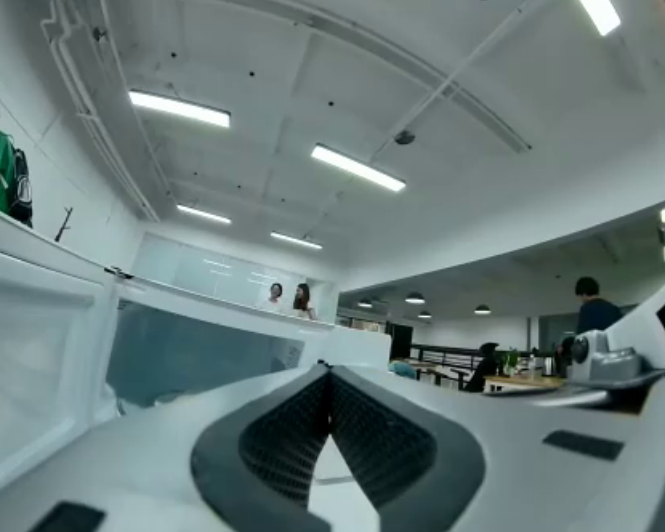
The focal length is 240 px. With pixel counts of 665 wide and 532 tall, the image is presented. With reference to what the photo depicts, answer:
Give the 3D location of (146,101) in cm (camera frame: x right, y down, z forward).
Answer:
(-214.6, -185.1, 198.0)

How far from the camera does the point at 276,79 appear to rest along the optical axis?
251.9 cm

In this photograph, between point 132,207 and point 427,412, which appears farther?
point 132,207

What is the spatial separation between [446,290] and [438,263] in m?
1.955

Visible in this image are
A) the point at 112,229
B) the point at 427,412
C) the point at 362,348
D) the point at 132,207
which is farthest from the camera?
the point at 132,207

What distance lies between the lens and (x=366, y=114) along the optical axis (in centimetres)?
288.5

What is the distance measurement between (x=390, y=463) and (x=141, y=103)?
3.547m

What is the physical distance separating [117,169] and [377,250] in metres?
5.537

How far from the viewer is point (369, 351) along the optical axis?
0.374m

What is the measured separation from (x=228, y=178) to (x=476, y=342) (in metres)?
6.762

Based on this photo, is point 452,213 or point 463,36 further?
point 452,213

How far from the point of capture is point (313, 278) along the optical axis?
6593mm

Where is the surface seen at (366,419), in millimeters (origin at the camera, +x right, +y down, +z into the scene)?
(13, 58, 84)

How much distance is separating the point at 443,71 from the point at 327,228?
472.4 cm

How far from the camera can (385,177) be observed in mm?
2841

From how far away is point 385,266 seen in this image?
16.409 feet

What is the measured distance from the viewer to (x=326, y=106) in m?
2.868

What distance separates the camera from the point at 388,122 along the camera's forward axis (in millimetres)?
2934

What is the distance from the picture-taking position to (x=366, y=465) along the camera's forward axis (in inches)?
3.21

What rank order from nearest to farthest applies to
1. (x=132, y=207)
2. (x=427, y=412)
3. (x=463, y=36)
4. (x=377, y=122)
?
(x=427, y=412) < (x=463, y=36) < (x=377, y=122) < (x=132, y=207)

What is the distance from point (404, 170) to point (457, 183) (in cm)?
90.7

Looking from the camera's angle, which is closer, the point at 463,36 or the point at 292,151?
the point at 463,36

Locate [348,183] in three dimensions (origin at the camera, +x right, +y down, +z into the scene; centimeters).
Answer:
(30.6, -155.7, 437.8)
